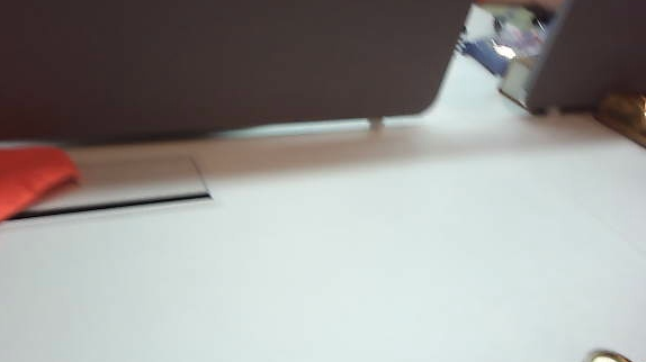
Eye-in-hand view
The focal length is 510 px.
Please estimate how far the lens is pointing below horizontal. about 32°
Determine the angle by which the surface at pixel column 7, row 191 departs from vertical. about 80°
